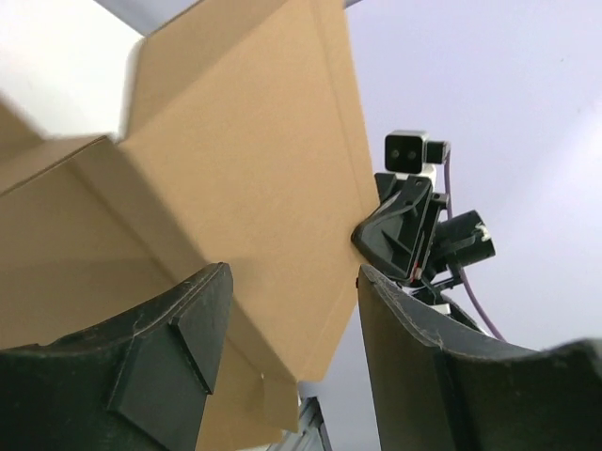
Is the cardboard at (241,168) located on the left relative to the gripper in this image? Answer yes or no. yes
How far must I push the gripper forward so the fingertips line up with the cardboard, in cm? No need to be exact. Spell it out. four centimetres
